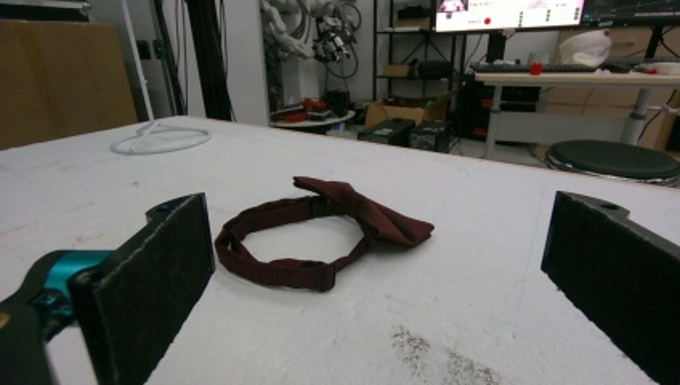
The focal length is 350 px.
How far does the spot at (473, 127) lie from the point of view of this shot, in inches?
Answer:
Approx. 106.4 inches
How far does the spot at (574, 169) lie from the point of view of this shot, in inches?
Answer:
Approx. 37.6 inches
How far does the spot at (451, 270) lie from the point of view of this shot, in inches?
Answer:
Approx. 8.6 inches
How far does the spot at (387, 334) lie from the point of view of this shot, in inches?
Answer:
Approx. 6.8 inches
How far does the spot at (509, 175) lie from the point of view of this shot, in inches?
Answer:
Approx. 14.2 inches
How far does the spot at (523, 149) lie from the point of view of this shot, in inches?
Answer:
Approx. 99.0 inches
